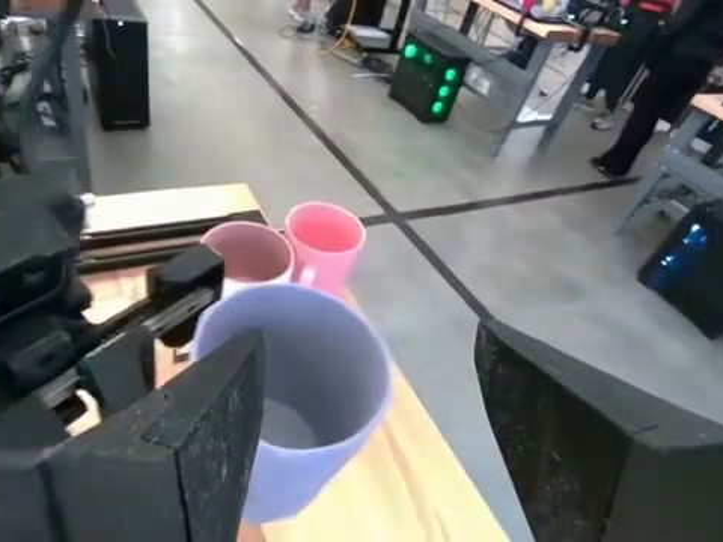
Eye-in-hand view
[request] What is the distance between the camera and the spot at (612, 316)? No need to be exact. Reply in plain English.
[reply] Seen from the camera, the spot at (612, 316) lies at a depth of 102 inches.
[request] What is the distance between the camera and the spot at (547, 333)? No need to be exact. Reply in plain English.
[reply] Seen from the camera, the spot at (547, 333) lies at a depth of 92 inches.
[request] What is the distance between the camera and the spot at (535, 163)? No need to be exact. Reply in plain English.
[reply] Seen from the camera, the spot at (535, 163) lies at a depth of 151 inches.
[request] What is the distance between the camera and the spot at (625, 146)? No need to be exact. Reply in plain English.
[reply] Seen from the camera, the spot at (625, 146) lies at a depth of 151 inches.
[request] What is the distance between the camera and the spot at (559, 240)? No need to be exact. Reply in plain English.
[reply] Seen from the camera, the spot at (559, 240) lies at a depth of 120 inches.
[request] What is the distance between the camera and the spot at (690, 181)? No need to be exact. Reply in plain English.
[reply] Seen from the camera, the spot at (690, 181) lies at a depth of 113 inches.
